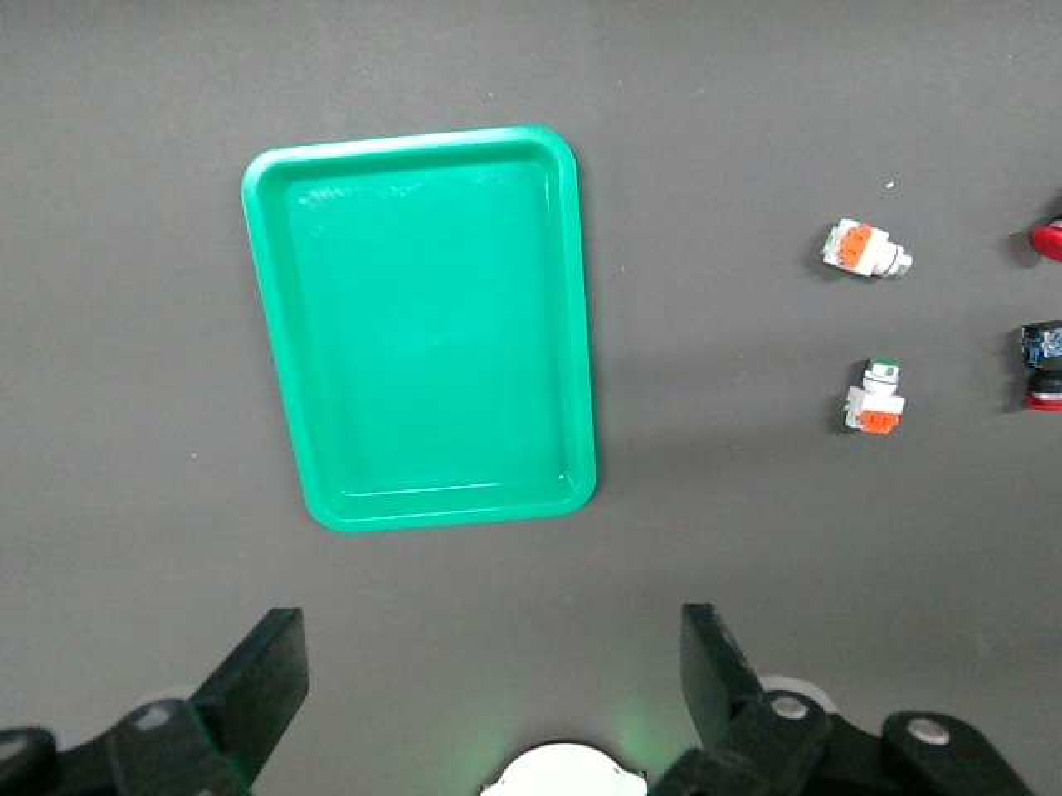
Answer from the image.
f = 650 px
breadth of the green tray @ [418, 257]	26.1 cm
